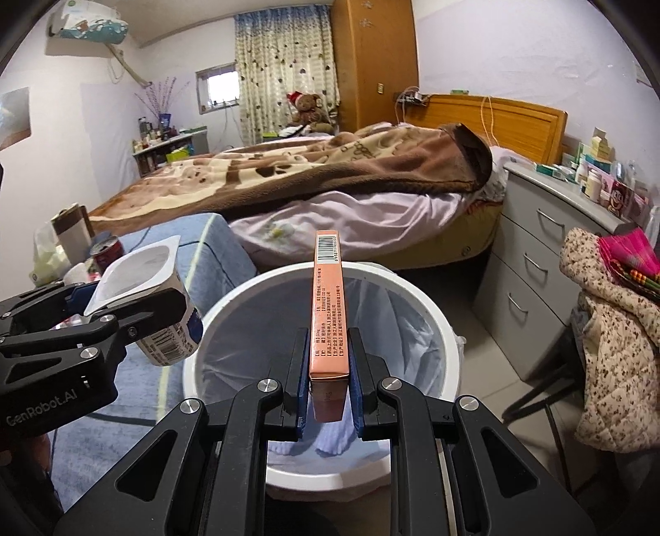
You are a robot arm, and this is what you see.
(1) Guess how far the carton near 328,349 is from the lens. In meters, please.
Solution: Looks like 0.098m.
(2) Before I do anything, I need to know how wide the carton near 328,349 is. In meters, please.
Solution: The carton near 328,349: about 0.015m.
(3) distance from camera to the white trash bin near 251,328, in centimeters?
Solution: The depth is 27.6cm.
